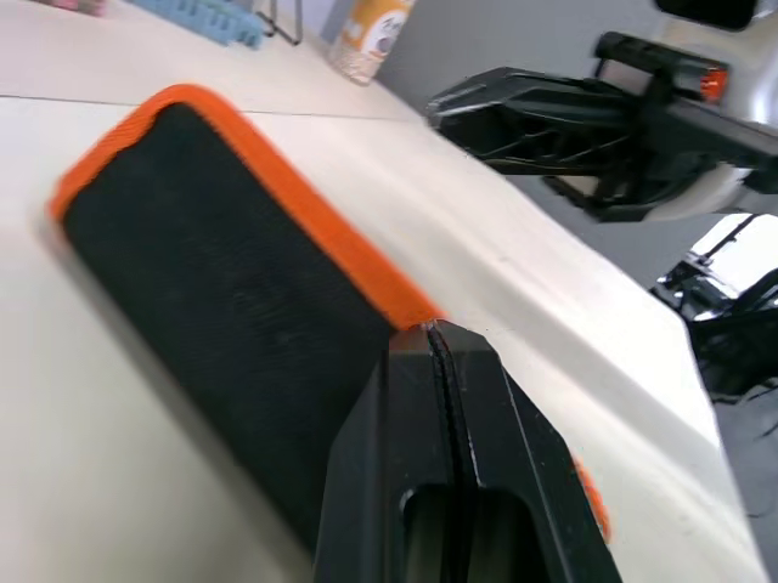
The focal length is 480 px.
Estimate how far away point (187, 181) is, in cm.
14.1
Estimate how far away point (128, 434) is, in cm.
11.7
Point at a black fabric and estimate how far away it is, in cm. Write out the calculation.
Position in the image: (271, 340)
Opposite edges: (178, 378), (326, 255)
Span in the image = sqrt((326 - 178)^2 + (378 - 255)^2) = 192 px
Physical span: about 5.3 cm
Distance from the camera = focal length * physical span / span in the image = 480 * 5.3 / 192 = 13.2 cm
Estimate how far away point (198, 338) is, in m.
0.131
